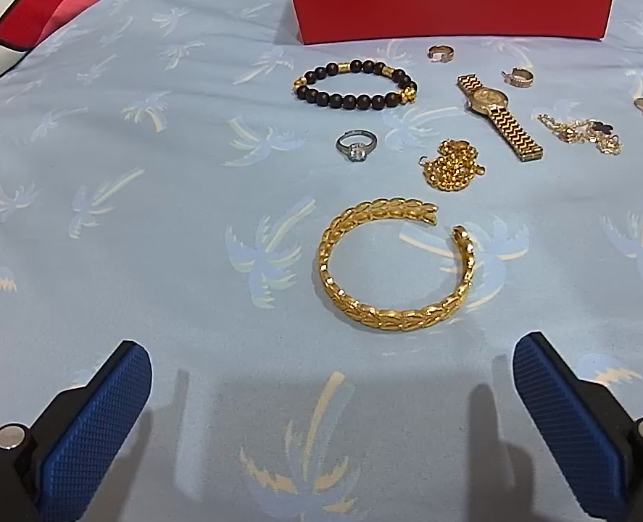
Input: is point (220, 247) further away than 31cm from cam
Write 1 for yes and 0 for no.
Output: 0
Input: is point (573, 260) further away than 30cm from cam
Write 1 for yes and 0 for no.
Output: 0
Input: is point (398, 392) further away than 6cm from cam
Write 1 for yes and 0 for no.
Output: 1
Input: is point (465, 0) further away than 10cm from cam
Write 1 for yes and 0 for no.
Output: 1
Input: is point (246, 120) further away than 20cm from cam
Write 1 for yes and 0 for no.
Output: 1
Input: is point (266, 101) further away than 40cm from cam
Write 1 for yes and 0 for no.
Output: 0
